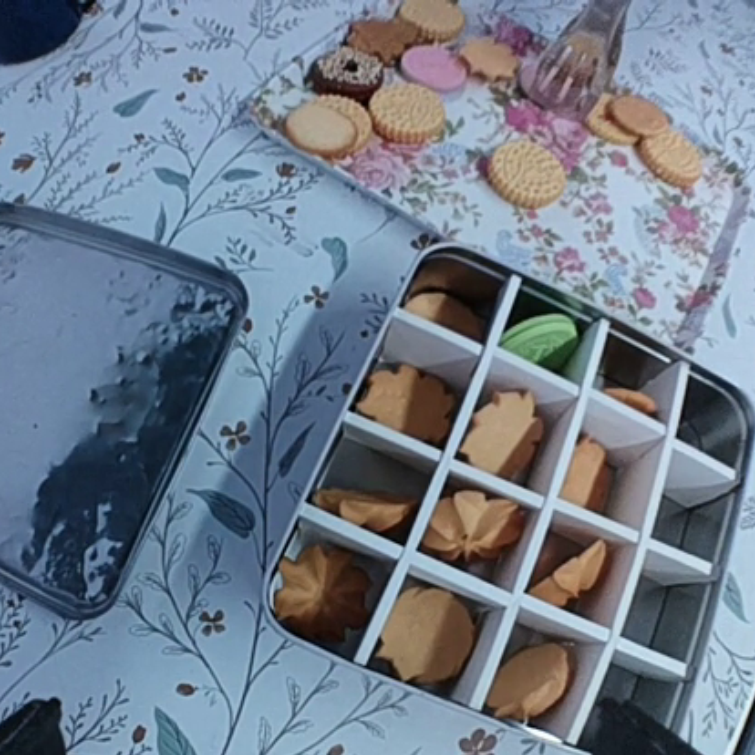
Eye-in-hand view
Q1. State which way the green cookie must move sideways for it to be horizontally centred in the photo.
A1. left

Q2. Horizontally speaking, would a leftward step take the gripper away from the tray seen at [648, 611]?
A2. yes

Q3. Determine whether a 10 centimetres forward translation of the gripper moves the fingertips beyond the point level with the tray seen at [648, 611].
A3. no

